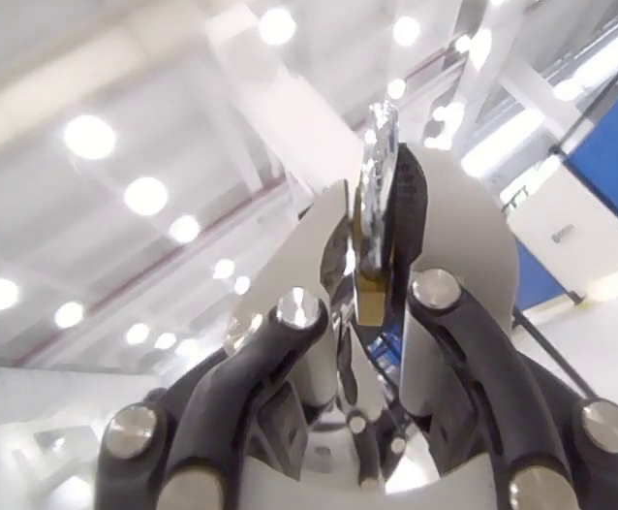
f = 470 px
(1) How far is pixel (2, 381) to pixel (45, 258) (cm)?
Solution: 156.5 cm
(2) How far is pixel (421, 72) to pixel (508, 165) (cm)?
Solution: 161.4 cm
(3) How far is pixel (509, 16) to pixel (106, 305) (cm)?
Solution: 501.6 cm
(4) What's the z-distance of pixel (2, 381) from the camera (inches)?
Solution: 194.7 in
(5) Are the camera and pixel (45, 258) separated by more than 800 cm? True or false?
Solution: false
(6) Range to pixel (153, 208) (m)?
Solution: 4.396 m
